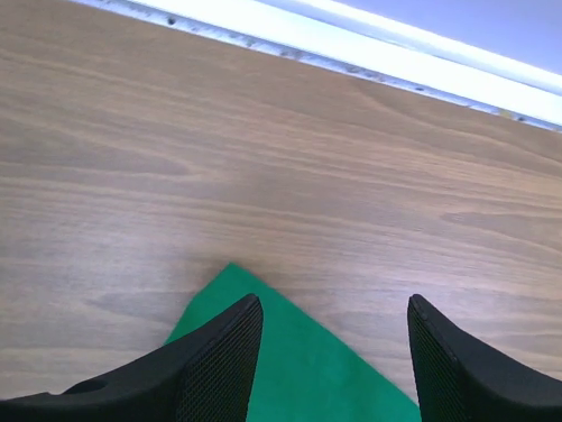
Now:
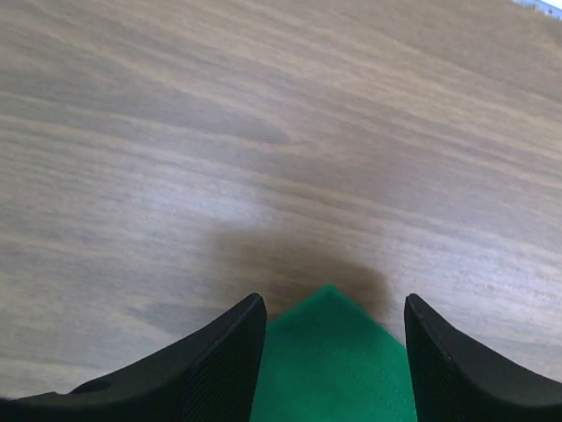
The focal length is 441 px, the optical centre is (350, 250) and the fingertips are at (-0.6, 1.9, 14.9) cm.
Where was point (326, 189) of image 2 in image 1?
[220, 201]
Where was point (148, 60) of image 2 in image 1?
[85, 129]
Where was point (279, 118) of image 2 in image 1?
[182, 158]
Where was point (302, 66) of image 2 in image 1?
[192, 123]
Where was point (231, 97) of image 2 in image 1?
[146, 147]
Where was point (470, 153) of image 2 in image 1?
[315, 167]
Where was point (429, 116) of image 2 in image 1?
[283, 146]
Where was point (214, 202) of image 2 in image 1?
[143, 219]
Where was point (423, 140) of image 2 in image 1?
[281, 162]
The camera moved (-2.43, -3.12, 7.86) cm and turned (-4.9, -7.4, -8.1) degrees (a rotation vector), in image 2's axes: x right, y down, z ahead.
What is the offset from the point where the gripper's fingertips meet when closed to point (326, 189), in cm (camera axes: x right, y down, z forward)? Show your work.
In image 1: (220, 201)
Lens distortion: small
Without the rotation = (220, 201) rotated by (4.9, 7.4, 8.1) degrees = (289, 151)
Shift in y = 151 − 189 = -38 px
Pixels from centre = 151 − 250 = -99 px
Depth = (focal length × move down − pixels from centre × move ahead) ÷ shift = (441 × (-3.12) − (-99) × 7.86) ÷ (-38) = (-1375.92 − (-778.14)) ÷ (-38) = -597.78 ÷ (-38) = 15.7 cm
Right of the camera = (x − centre x) × depth ÷ focal length = (326 − 350) × 15.7 ÷ 441 = -0.9 cm
Down from the camera = (y − centre y) × depth ÷ focal length = (189 − 250) × 15.7 ÷ 441 = -2.2 cm
From the fingertips = (right, down, depth) − fingertips = (-0.9, -2.2, 15.7) − (-0.6, 1.9, 14.9) = (-0.3, -4.1, 0.8) cm
Between the fingers? no
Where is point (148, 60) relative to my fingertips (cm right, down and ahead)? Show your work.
In image 1: (85, 129)
Lens distortion: small, but there's too little parallax to triangulate reliably
Depth by eye ≈ 14.4 cm
Right of the camera = (x − centre x) × depth ÷ focal length = (148 − 350) × 14.4 ÷ 441 = -6.6 cm
Down from the camera = (y − centre y) × depth ÷ focal length = (60 − 250) × 14.4 ÷ 441 = -6.2 cm
From the fingertips = (right, down, depth) − fingertips = (-6.6, -6.2, 14.4) − (-0.6, 1.9, 14.9) = (-6.0, -8.1, -0.5) cm
Between the fingers? no
